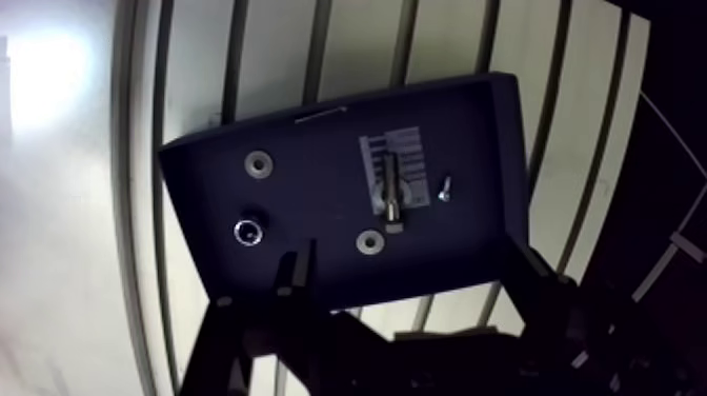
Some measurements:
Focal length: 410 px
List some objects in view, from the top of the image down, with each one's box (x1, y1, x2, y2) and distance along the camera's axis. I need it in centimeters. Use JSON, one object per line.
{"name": "dark blue tray", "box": [160, 74, 528, 309], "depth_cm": 25.2}
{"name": "metal washer", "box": [244, 151, 274, 179], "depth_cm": 24.5}
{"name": "metal bolt", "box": [383, 153, 404, 234], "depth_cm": 23.8}
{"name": "small silver screw", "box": [438, 176, 451, 202], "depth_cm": 24.0}
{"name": "metal washer", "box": [371, 179, 412, 213], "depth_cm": 24.7}
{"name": "metal nut", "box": [234, 219, 264, 247], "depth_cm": 25.6}
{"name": "metal washer", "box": [356, 230, 385, 255], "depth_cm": 26.0}

